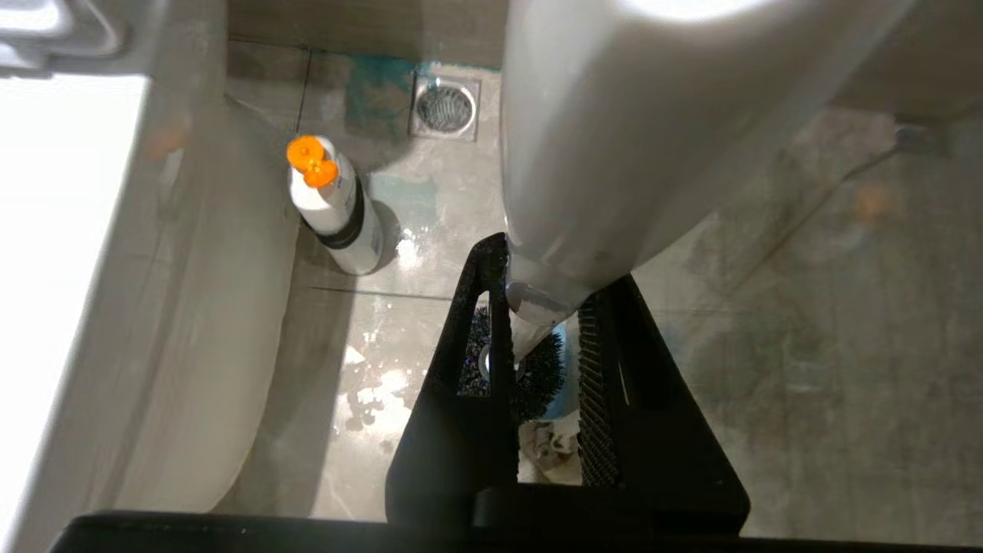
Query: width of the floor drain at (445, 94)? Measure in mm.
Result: 93 mm, roughly.
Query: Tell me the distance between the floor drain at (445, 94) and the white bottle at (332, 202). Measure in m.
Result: Best guess: 0.361 m.
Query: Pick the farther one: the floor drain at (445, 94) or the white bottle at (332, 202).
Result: That would be the floor drain.
